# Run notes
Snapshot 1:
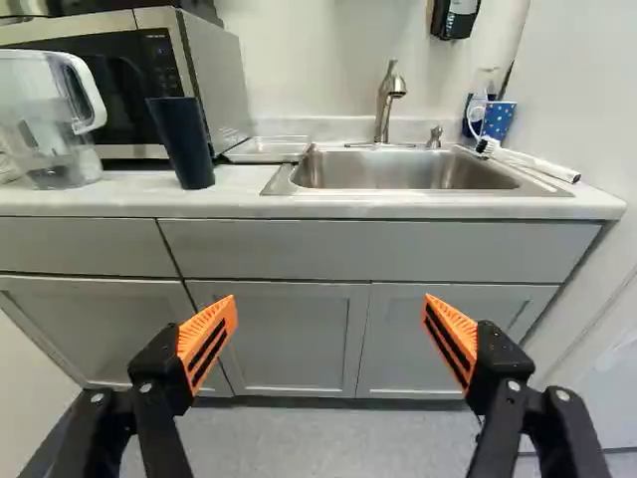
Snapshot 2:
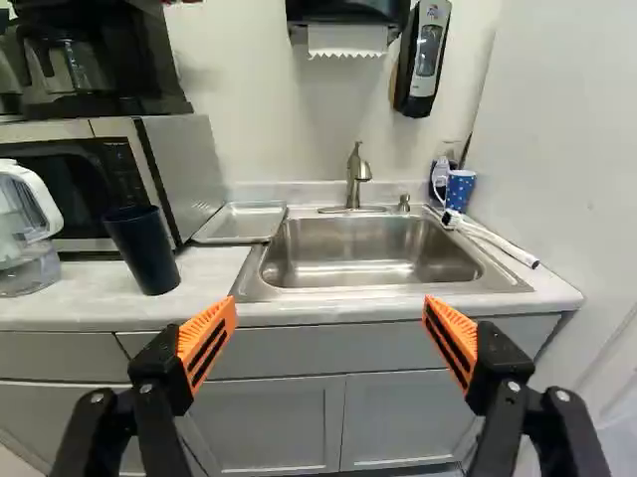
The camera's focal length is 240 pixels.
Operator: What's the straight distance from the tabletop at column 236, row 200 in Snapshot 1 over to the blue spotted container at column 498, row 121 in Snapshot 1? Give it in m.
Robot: About 0.791 metres.
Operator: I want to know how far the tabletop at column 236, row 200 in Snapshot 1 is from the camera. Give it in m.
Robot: About 0.436 metres.
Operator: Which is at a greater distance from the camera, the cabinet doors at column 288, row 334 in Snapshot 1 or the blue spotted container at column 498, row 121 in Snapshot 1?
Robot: The blue spotted container.
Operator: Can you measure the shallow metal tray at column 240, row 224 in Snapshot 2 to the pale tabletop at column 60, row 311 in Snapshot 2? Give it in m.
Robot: About 0.427 metres.
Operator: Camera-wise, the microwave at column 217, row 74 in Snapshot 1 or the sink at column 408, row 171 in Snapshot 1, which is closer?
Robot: The microwave.
